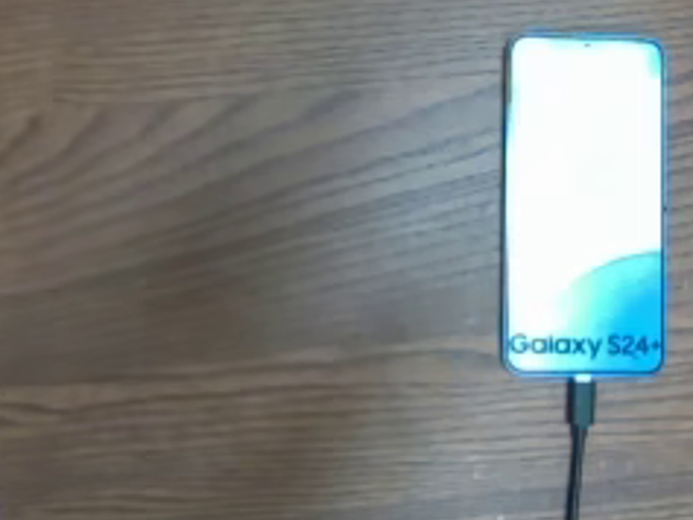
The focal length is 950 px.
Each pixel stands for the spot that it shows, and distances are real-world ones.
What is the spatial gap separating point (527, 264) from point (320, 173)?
0.345 ft

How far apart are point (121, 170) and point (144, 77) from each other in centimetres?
4.5

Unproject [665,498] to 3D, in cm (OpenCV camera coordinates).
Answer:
(14.9, 11.1, 44.4)

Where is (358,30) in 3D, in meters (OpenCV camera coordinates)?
(0.006, -0.109, 0.445)

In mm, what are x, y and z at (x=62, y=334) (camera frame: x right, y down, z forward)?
(-127, 33, 448)

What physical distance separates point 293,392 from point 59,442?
106 millimetres

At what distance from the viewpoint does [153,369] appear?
44.7cm

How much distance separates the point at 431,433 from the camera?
1.462 ft

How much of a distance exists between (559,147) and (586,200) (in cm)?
2.7

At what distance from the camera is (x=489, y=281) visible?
0.45 metres

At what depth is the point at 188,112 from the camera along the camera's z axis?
0.45 meters

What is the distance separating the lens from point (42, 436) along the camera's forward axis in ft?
1.47

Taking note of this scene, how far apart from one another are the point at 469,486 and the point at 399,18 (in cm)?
22.1

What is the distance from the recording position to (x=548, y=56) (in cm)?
43.5

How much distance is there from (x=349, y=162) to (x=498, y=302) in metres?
0.10

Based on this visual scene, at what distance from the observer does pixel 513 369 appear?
43.9 cm

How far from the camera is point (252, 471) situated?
1.466 ft

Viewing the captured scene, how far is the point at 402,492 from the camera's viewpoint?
0.45 metres
